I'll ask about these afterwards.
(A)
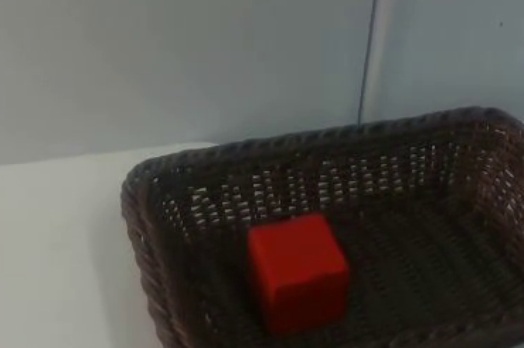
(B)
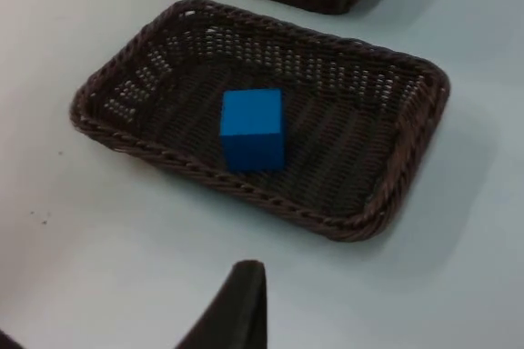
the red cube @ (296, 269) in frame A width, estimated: 0.06 meters
